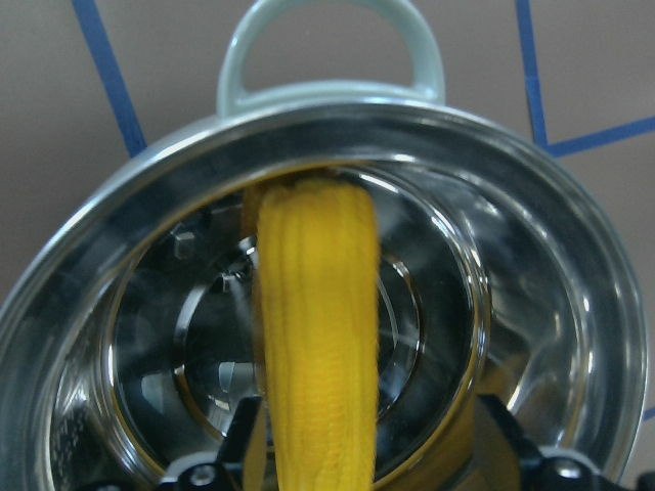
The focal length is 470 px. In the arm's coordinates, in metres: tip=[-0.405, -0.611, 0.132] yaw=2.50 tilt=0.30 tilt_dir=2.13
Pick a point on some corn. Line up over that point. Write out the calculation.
Corn: at (317, 234)
Where the gripper would land: (337, 372)
Gap right in the image ≈ -0.007 m
Gap up in the image ≈ 0.057 m
Image right, in the arm's axes = (cos(yaw), sin(yaw)) = (cos(2.50), sin(2.50)) = (-0.801, 0.598)
Image up, in the arm's axes = (-sin(yaw), cos(yaw)) = (-0.598, -0.801)
Move = gap right * image right + gap up * image up = -0.007 * (-0.801, 0.598) + 0.057 * (-0.598, -0.801) = (-0.028, -0.050) m
Goal = tip + move = (-0.405, -0.611) + (-0.028, -0.050) = (-0.433, -0.661) m
Length of the move = sqrt((-0.028)^2 + (-0.050)^2) = 0.057 m
Lined up before the move (within 0.02 m)? 0.057 >= 0.02, so no
